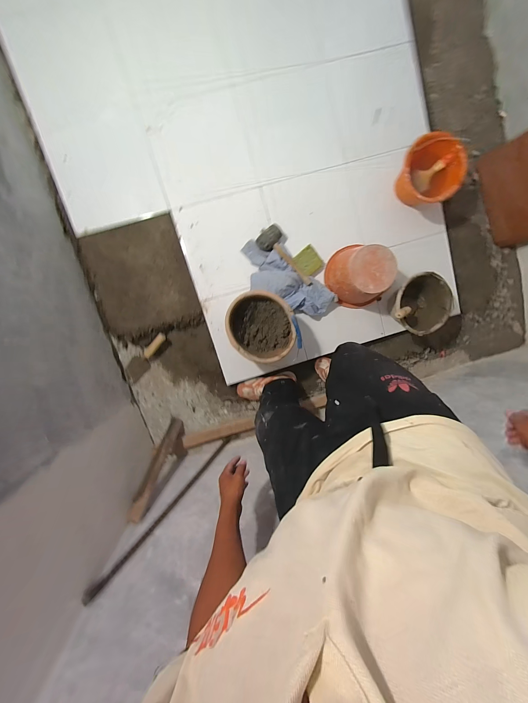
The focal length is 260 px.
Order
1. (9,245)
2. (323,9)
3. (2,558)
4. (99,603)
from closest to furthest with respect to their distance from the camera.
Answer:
(2,558) < (99,603) < (9,245) < (323,9)

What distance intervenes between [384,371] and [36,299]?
105.0cm

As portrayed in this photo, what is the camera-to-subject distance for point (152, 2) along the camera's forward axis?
105.9 cm

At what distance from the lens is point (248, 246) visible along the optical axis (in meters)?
1.158

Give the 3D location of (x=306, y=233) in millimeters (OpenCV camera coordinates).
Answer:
(207, -569, 1254)

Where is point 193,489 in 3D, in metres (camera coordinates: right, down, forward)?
(-0.276, 0.545, 1.025)

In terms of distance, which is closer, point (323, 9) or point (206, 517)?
point (206, 517)

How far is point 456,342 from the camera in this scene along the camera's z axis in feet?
4.584

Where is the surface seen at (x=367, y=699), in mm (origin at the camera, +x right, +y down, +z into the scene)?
(47, 160, 120)

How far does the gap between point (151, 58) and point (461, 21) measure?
1.364 m

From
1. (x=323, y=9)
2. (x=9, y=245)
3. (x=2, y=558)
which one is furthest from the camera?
(x=323, y=9)

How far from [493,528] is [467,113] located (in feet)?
5.921

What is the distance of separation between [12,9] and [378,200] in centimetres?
156.9

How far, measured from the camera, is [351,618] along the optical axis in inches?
6.02

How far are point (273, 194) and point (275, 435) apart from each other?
1.036 metres

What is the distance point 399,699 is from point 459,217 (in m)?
1.783

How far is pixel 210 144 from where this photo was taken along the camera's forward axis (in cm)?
111.1

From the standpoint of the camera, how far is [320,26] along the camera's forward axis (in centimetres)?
109.6

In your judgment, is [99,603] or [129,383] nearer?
[99,603]

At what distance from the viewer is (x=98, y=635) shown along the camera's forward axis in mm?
604

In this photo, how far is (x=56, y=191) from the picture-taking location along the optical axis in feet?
3.602

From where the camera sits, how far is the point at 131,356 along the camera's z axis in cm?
122.0
